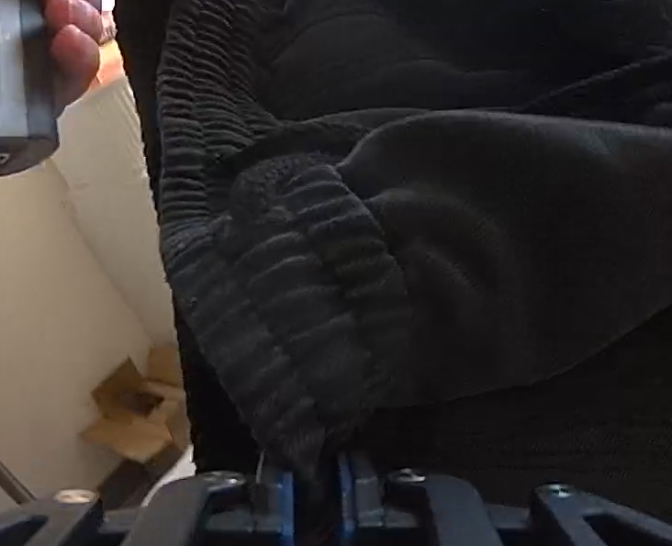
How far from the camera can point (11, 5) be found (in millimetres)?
208

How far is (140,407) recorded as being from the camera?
1.440 metres

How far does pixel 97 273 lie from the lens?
1.456 meters

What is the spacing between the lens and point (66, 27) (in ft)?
0.738

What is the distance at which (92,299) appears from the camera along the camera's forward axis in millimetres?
1447

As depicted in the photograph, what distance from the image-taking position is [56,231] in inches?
54.52

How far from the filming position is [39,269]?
1357mm

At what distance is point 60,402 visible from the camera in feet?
4.554

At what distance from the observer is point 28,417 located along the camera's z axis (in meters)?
1.338
